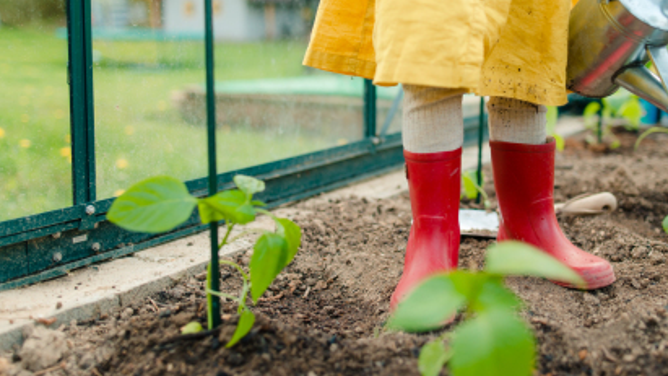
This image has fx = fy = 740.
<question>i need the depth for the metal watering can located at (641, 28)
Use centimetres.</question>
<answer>90.0 cm.</answer>
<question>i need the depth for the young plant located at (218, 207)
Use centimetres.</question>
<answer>73.5 cm.</answer>
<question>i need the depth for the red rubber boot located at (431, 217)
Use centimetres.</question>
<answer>99.6 cm.</answer>
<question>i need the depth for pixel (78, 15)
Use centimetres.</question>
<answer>111.2 cm.</answer>
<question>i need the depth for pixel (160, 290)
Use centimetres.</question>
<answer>104.2 cm.</answer>
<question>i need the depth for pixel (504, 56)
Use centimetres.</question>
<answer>102.3 cm.</answer>
